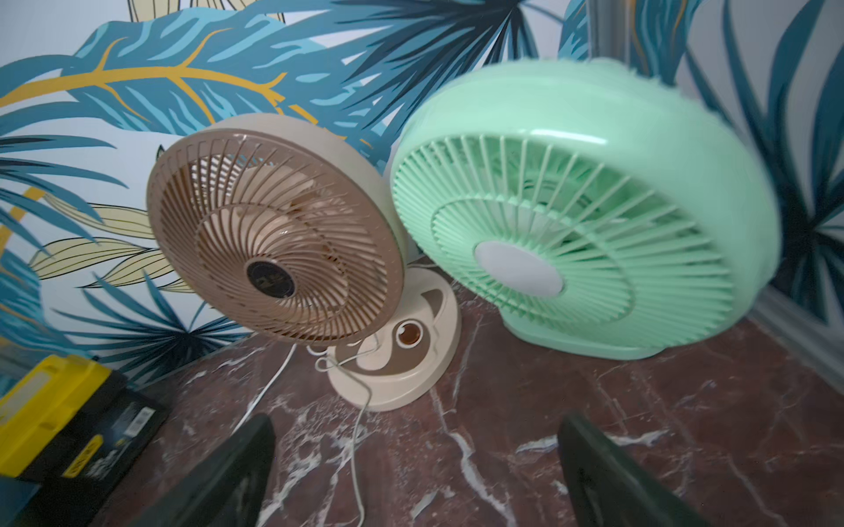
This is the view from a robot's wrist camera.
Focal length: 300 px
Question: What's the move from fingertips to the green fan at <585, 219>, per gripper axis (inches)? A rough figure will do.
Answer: Right 3 in, up 2 in and forward 3 in.

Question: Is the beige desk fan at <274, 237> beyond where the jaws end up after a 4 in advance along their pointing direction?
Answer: Yes.

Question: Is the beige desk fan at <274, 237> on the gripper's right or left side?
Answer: Left.

